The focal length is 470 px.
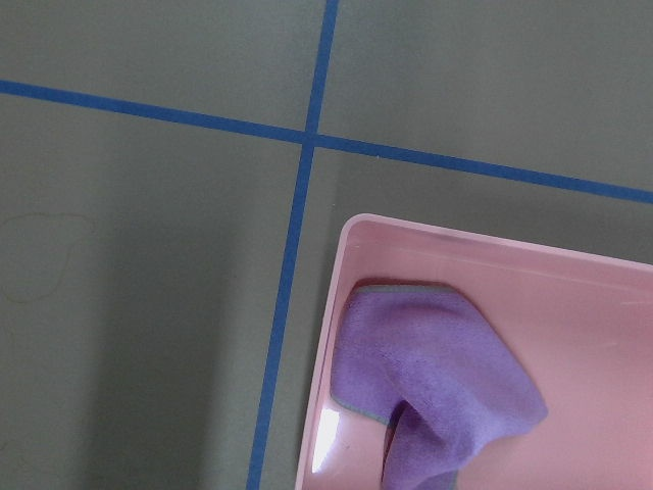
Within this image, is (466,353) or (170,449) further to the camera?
(170,449)

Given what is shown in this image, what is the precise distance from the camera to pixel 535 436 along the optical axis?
1.245 ft

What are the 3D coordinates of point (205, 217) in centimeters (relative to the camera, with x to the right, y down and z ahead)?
(-9.7, -2.0, 37.3)

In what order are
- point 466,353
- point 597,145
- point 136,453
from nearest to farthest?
1. point 466,353
2. point 136,453
3. point 597,145

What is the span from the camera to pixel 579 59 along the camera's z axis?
39.6 cm

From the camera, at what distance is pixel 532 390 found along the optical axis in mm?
362

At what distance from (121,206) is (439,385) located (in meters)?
0.270

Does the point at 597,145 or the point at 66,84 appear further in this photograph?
the point at 597,145

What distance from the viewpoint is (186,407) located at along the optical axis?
0.368 metres

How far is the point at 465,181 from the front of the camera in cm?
38.7

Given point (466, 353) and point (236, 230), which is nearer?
point (466, 353)

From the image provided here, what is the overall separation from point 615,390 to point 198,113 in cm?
40.6

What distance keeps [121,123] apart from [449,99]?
0.263 meters

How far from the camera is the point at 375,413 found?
366 mm

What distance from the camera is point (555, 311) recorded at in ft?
1.263

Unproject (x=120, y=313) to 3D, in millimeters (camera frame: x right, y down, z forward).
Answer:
(-161, 55, 367)

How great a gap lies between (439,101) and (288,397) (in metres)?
0.268

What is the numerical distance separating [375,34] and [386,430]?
0.319 m

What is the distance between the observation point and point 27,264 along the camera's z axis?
36.4cm

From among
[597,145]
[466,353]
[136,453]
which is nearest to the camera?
[466,353]

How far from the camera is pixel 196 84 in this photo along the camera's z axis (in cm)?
37.5

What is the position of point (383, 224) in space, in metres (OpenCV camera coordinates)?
(0.033, -0.012, 0.282)

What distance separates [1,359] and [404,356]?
305 mm
